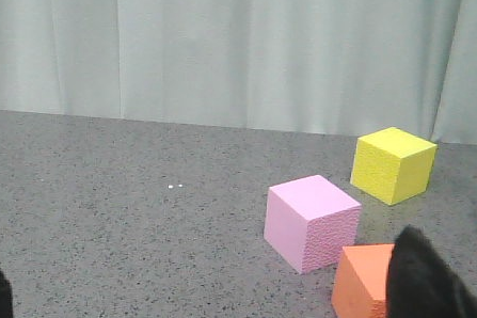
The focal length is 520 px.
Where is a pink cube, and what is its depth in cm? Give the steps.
Pixel: (313, 217)
Opposite edges: (279, 252), (336, 187)
Size in pixels = √((336 − 279)² + (252 − 187)²) = 86 px
Real size ≈ 8.1 cm
Depth = focal length × real size ÷ size in pixels = 520 × 8.1 ÷ 86 = 49.0 cm
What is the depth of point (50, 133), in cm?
71.8
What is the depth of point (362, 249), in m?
0.409
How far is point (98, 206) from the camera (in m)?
0.563
